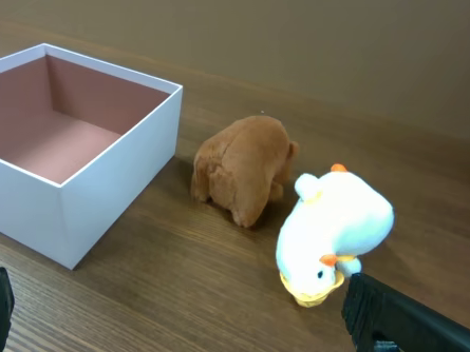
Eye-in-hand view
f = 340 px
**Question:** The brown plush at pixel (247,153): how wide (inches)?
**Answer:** Roughly 3.6 in.

